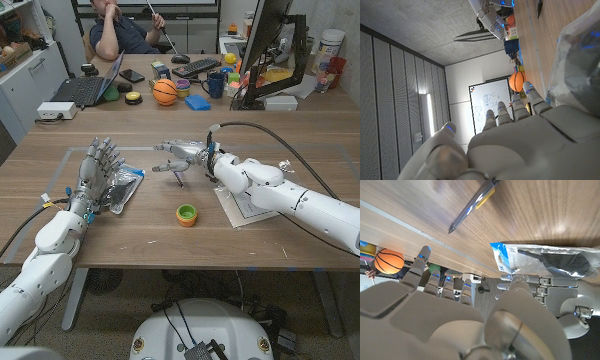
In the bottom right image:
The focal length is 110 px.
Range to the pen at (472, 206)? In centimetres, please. The pen at (472, 206) sits about 14.6 cm away.
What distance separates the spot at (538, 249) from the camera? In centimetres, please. Its depth is about 23.0 cm.
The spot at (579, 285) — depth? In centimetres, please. That's 30.6 cm.
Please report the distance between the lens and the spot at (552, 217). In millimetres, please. About 160 mm.
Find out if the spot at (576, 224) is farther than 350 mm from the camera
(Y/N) N.
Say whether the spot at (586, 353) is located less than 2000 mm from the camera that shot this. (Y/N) Y.
